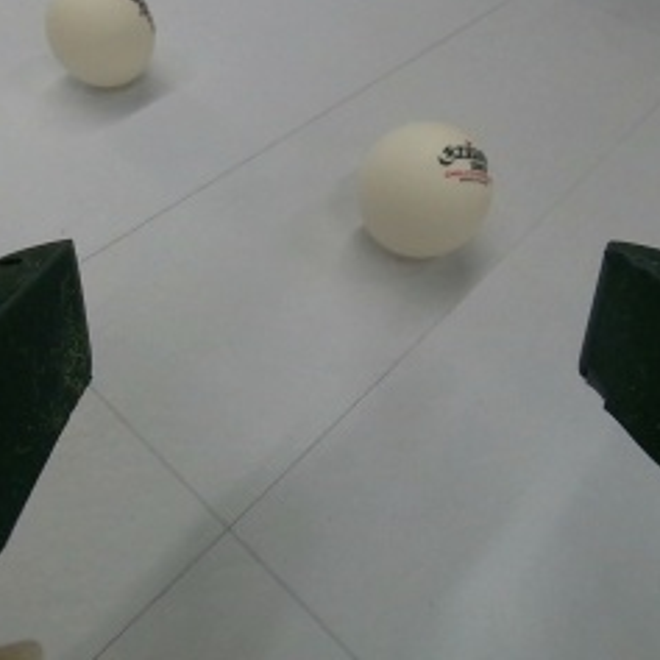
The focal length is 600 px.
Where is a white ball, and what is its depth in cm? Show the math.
Location: (427, 193)
Edge pixels: (426, 123), (426, 257)
Apparent size = 257 − 123 = 134 px
True size ≈ 3.8 cm
Distance from the camera = focal length × true size / apparent size = 600 × 3.8 / 134 = 17.0 cm
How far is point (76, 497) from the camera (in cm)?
13.8
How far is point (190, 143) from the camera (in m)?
0.22
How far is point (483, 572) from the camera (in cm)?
13.4
